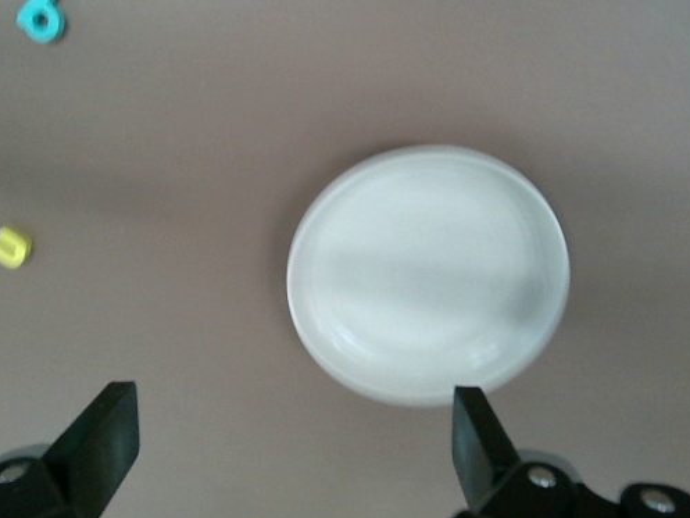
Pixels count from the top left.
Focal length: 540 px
[request] Depth reading at the plate in mm?
[reply] 398
[request] Any idea how wide the plate is in mm?
[reply] 197
